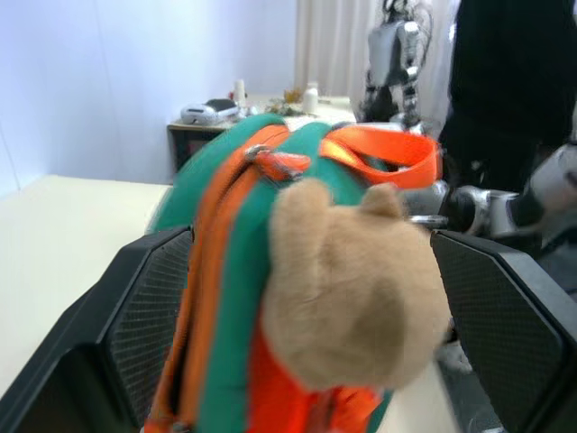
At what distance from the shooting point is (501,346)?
0.232 feet

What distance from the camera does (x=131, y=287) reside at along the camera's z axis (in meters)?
0.065

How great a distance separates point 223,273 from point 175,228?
0.150ft

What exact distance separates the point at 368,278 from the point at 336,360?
3.0 centimetres

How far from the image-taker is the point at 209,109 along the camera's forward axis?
108.6 cm

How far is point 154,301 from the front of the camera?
0.073 metres

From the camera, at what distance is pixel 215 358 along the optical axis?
5.79 inches

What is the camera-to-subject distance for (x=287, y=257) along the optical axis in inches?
4.75

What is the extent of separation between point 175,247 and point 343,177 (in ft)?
0.408

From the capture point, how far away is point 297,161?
17.2 centimetres

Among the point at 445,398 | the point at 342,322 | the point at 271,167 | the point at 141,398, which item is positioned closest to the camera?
the point at 141,398

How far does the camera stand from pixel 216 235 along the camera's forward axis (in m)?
0.147

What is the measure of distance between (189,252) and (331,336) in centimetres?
5.3

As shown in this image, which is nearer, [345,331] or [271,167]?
[345,331]

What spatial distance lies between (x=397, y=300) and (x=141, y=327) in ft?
0.253

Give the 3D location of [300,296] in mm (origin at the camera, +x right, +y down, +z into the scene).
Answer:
(4, 26, 117)

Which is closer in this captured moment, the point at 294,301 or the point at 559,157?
the point at 294,301

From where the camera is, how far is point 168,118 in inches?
41.19

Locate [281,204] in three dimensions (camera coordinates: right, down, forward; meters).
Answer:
(-0.002, -0.005, 0.128)

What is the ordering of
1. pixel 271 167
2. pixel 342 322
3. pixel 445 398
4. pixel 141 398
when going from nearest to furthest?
pixel 141 398 < pixel 342 322 < pixel 271 167 < pixel 445 398

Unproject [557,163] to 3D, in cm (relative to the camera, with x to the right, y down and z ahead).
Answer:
(26.6, -5.4, 34.7)

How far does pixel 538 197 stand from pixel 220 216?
1.149 ft

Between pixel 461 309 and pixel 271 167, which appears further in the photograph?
pixel 271 167
